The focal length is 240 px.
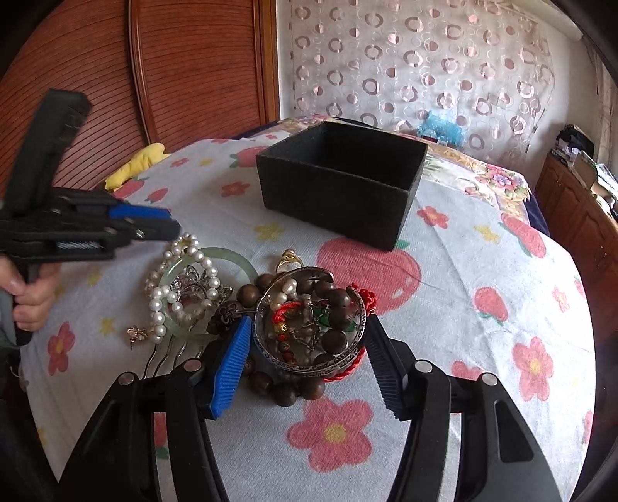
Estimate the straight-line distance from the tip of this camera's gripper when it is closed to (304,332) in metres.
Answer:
0.006

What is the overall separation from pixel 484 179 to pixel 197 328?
1.273 m

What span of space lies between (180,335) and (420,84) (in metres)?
2.098

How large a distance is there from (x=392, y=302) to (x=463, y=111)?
80.14 inches

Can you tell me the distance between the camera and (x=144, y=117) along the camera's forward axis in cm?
60.1

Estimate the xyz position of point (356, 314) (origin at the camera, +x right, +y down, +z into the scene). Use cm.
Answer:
(2.6, 3.0, 12.6)

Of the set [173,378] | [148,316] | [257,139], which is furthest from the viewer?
[257,139]

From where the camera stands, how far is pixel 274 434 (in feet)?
0.321

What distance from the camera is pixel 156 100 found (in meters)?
0.608

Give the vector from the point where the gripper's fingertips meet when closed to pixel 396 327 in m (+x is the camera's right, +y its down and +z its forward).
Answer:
(0.055, 0.006, 0.009)

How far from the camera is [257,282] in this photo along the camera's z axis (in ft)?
0.469

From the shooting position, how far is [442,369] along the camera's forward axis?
116 millimetres

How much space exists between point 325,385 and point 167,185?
0.314 metres

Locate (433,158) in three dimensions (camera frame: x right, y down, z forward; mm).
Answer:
(619, -501, 975)

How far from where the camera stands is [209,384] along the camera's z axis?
67 mm

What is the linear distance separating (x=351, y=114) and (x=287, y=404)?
219.6 cm

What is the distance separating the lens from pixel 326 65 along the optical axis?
5.036ft

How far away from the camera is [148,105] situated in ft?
1.918

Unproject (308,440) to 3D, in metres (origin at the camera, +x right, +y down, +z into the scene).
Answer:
(0.000, 0.091, 0.095)

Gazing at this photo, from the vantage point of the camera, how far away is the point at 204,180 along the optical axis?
0.278m

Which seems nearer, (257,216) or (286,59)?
(257,216)

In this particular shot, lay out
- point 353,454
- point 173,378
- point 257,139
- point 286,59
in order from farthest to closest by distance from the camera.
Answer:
point 286,59 > point 257,139 > point 353,454 > point 173,378

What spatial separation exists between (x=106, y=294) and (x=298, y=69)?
232.2 cm

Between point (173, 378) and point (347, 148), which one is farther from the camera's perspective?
point (347, 148)

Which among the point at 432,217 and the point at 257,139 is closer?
the point at 432,217

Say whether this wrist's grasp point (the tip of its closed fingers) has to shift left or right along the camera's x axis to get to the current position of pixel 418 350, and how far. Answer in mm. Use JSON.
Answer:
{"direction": "right", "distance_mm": 66}

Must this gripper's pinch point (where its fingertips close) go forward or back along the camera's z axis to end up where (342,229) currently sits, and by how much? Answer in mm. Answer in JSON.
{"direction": "forward", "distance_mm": 60}
